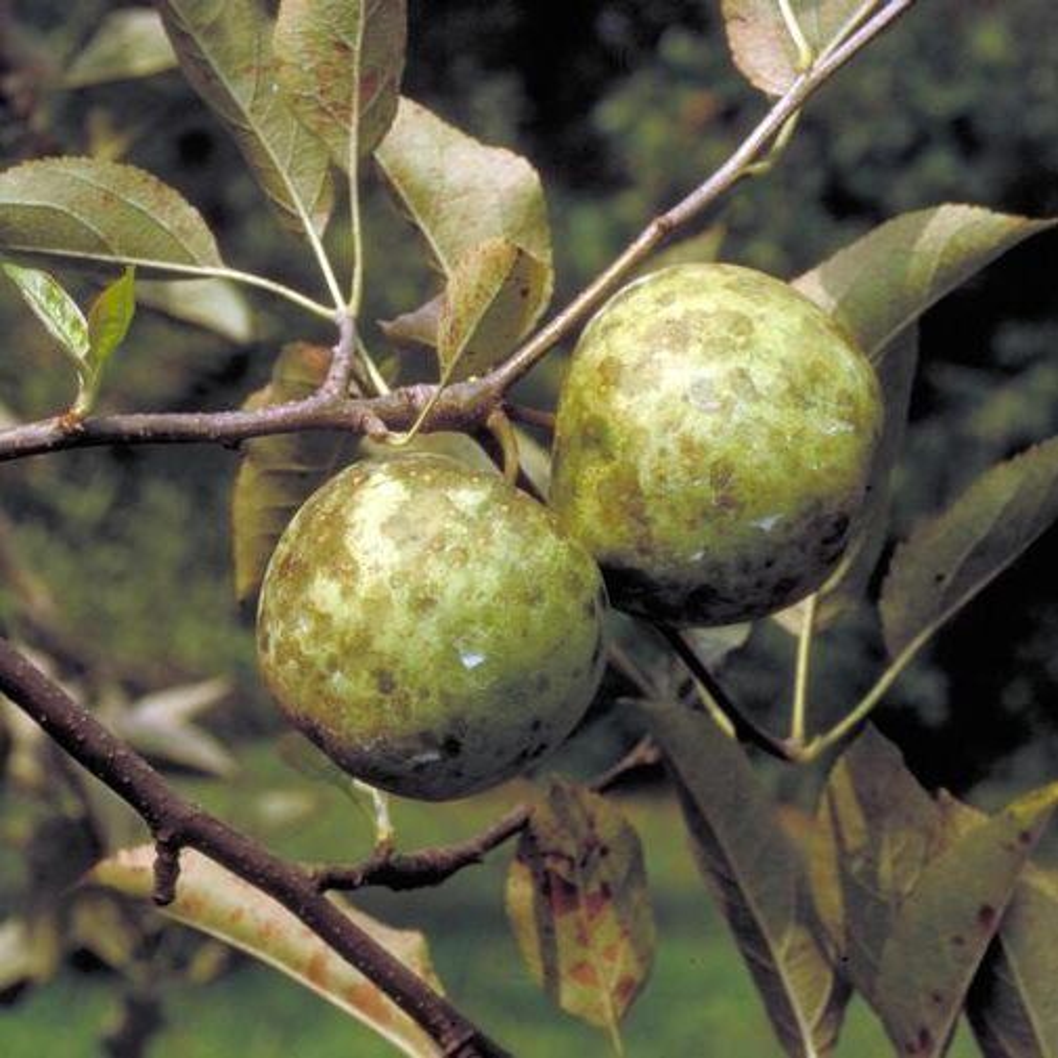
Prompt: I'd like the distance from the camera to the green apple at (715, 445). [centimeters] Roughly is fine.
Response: The green apple at (715, 445) has a depth from the camera of 54cm.

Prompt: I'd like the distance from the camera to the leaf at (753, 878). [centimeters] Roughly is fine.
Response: The leaf at (753, 878) has a depth from the camera of 63cm.

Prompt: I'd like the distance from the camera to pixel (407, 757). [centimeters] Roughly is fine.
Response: Pixel (407, 757) has a depth from the camera of 53cm.

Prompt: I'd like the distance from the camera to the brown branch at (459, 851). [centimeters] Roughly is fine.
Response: The brown branch at (459, 851) has a depth from the camera of 63cm.

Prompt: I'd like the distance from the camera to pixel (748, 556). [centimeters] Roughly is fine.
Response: Pixel (748, 556) has a depth from the camera of 55cm.

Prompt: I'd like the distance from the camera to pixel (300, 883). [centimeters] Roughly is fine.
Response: Pixel (300, 883) has a depth from the camera of 57cm.

